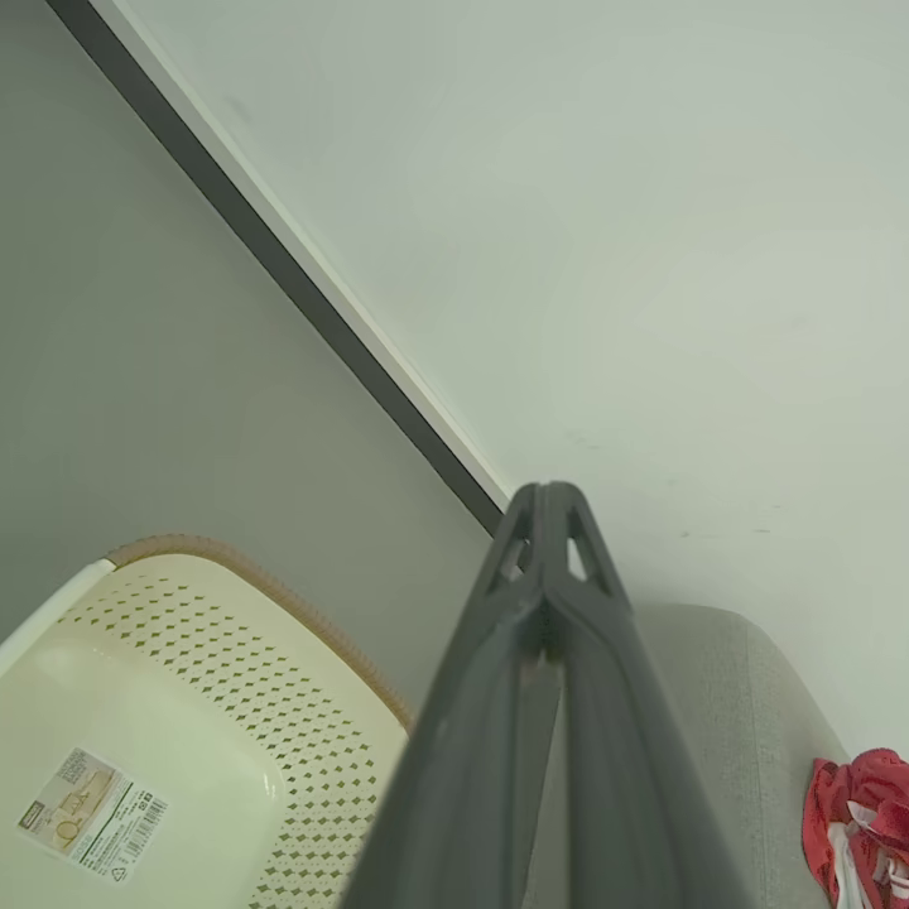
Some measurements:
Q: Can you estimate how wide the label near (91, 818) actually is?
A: 8.0 cm.
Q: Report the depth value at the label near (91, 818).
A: 39.5 cm.
